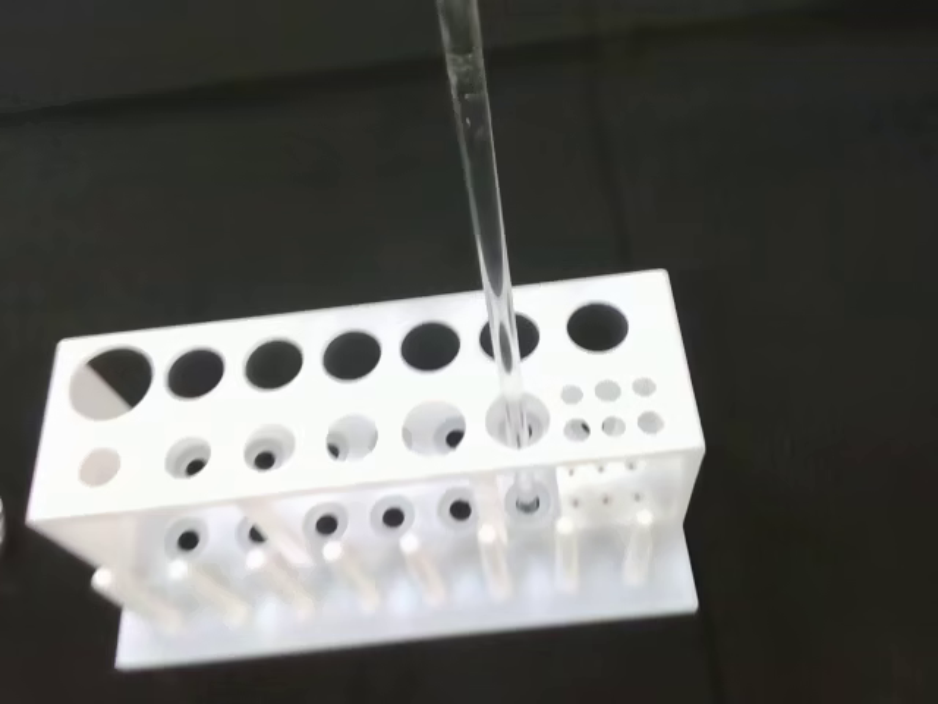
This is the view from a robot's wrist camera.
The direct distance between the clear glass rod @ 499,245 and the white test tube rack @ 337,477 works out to 107 mm.
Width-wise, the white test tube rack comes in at 132 mm.
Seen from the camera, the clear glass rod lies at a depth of 235 mm.
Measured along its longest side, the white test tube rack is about 225 mm.
